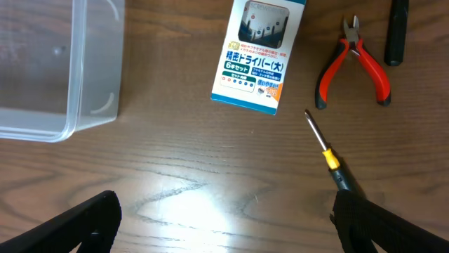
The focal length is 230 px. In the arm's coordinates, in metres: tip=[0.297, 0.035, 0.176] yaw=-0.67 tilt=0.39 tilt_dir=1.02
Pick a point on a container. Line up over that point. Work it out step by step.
Container: pixel (61, 35)
Where the gripper would land: (230, 147)
Offset right in the image ~ -0.213 m
Offset up in the image ~ 0.139 m
Image right, in the arm's axes = (cos(yaw), sin(yaw)) = (cos(-0.67), sin(-0.67)) = (0.784, -0.621)
Image up, in the arm's axes = (-sin(yaw), cos(yaw)) = (0.621, 0.784)
Move = offset right * image right + offset up * image up = -0.213 * (0.784, -0.621) + 0.139 * (0.621, 0.784) = (-0.081, 0.241) m
Goal = tip + move = (0.297, 0.035) + (-0.081, 0.241) = (0.216, 0.276) m
Length of the move = sqrt((-0.081)**2 + 0.241**2) = 0.254 m
Lined up before the move (within 0.02 m)? 0.254 >= 0.02, so no
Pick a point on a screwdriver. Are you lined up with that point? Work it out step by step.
Screwdriver: pixel (344, 178)
Where the gripper would land: (230, 147)
Offset right in the image ~ 0.132 m
Offset up in the image ~ -0.035 m
Image right, in the arm's axes = (cos(yaw), sin(yaw)) = (cos(-0.67), sin(-0.67)) = (0.784, -0.621)
Image up, in the arm's axes = (-sin(yaw), cos(yaw)) = (0.621, 0.784)
Move = offset right * image right + offset up * image up = 0.132 * (0.784, -0.621) + (-0.035) * (0.621, 0.784) = (0.082, -0.109) m
Goal = tip + move = (0.297, 0.035) + (0.082, -0.109) = (0.379, -0.074) m
Length of the move = sqrt(0.082**2 + (-0.109)**2) = 0.136 m
Lined up (within 0.02 m)? 0.136 >= 0.02, so no
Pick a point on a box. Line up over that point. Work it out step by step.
Box: pixel (264, 20)
Where the gripper would land: (230, 147)
Offset right in the image ~ 0.036 m
Offset up in the image ~ 0.142 m
Image right, in the arm's axes = (cos(yaw), sin(yaw)) = (cos(-0.67), sin(-0.67)) = (0.784, -0.621)
Image up, in the arm's axes = (-sin(yaw), cos(yaw)) = (0.621, 0.784)
Move = offset right * image right + offset up * image up = 0.036 * (0.784, -0.621) + 0.142 * (0.621, 0.784) = (0.116, 0.089) m
Goal = tip + move = (0.297, 0.035) + (0.116, 0.089) = (0.413, 0.124) m
Length of the move = sqrt(0.116**2 + 0.089**2) = 0.146 m
Lined up before the move (within 0.02 m)? 0.146 >= 0.02, so no
